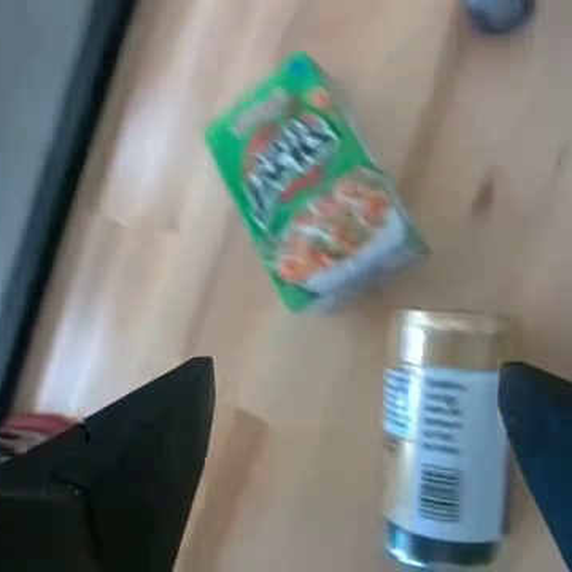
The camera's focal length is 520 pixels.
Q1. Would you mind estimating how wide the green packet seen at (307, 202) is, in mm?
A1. About 73 mm, judging by the image.

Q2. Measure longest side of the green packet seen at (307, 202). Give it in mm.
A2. That's around 122 mm.

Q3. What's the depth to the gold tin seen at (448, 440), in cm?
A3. Around 21.1 cm.

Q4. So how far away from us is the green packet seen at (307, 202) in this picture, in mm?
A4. 259 mm, roughly.

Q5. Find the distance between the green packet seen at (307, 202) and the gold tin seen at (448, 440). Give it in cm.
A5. They're about 13.0 cm apart.

